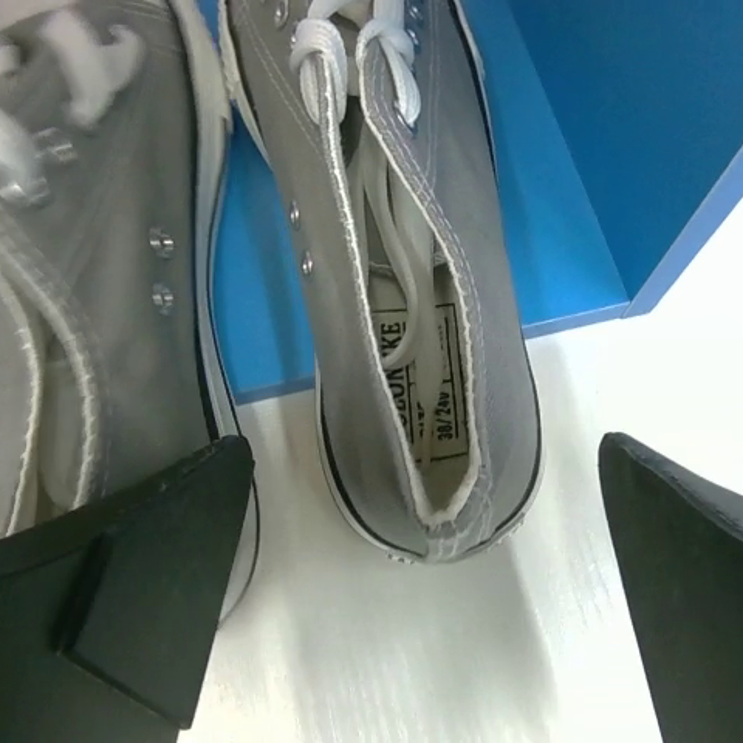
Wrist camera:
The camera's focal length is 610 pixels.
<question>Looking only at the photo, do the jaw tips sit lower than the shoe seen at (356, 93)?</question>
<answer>Yes.</answer>
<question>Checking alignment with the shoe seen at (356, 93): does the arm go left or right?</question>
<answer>Left.</answer>
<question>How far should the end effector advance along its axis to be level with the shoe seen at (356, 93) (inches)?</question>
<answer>2.3 in from the fingertips.</answer>
